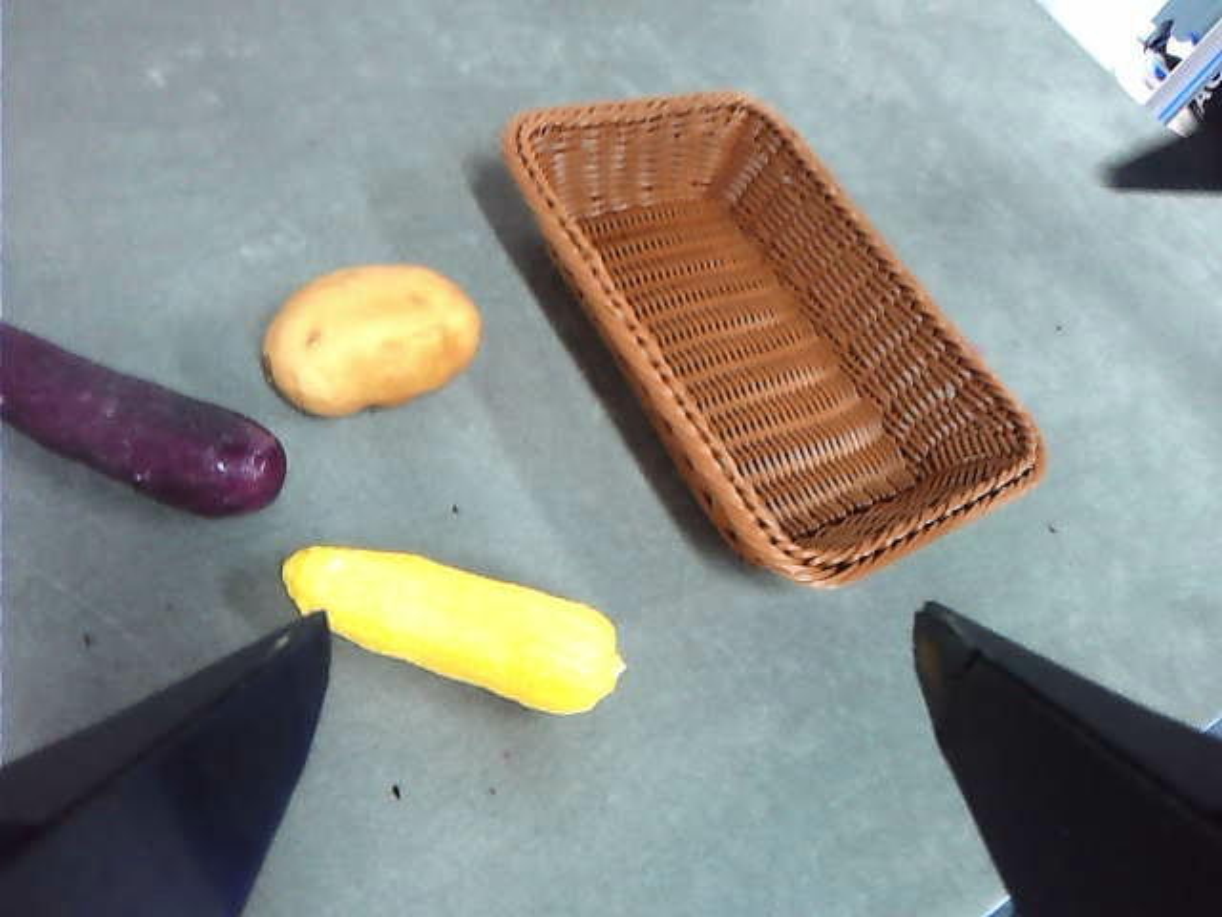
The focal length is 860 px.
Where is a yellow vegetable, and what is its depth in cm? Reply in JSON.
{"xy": [461, 627], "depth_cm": 32.2}
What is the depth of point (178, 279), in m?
0.407
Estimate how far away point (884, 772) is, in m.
0.390
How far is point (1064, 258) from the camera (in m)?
0.668
